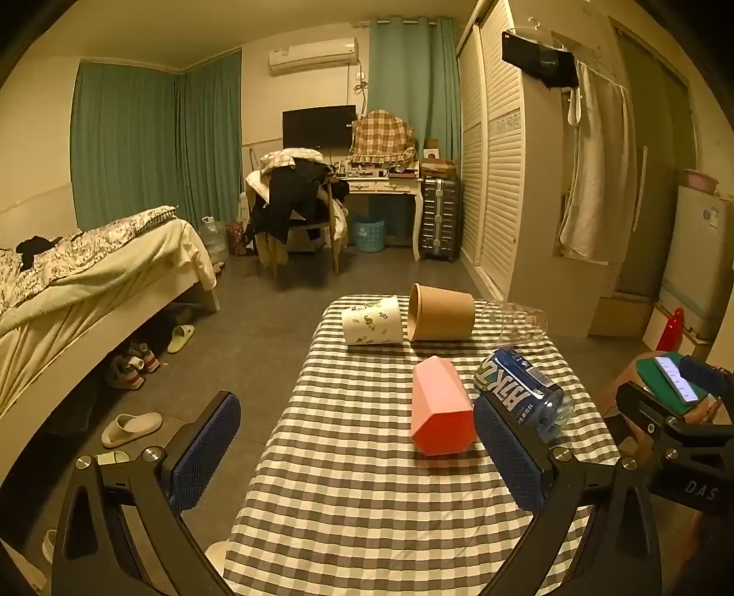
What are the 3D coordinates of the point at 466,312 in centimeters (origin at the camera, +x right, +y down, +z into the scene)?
(15.6, -0.3, 38.1)

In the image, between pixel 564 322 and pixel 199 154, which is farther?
pixel 199 154

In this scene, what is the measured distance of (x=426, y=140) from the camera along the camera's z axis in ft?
7.256

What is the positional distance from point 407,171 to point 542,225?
139.4 cm

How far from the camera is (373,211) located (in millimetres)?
2583

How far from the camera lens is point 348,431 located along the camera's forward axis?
0.905 feet

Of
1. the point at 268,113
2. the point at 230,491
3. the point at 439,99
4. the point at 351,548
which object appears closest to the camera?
the point at 351,548

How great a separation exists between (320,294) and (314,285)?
0.166m

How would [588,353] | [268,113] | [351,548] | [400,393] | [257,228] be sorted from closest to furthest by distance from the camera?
[351,548]
[400,393]
[588,353]
[257,228]
[268,113]

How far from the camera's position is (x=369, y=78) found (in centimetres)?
198.9

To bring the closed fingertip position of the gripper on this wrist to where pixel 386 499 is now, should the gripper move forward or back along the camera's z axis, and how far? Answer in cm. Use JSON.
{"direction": "forward", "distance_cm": 7.5}

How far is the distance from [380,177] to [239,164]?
1682 millimetres

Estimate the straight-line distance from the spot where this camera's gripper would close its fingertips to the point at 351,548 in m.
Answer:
0.150

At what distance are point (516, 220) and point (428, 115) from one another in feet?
5.626

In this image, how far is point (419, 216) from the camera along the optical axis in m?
2.168

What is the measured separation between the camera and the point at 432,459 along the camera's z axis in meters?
0.240

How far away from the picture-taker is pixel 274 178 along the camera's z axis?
145.7 centimetres

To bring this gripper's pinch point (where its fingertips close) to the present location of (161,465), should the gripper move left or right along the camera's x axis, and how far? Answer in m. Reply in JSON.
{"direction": "left", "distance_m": 0.057}

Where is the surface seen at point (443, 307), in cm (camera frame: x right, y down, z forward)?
(12.0, -1.0, 37.9)

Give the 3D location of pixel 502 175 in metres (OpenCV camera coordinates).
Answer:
(0.835, -0.795, 1.316)

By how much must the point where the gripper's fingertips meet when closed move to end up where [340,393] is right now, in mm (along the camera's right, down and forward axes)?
(-19, 59, 197)

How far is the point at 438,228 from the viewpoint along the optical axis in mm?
2195

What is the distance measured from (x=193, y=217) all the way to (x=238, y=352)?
2.705 metres

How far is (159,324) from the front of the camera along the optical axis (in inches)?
57.13

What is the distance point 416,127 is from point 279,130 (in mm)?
1369

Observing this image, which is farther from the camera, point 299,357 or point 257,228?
point 257,228
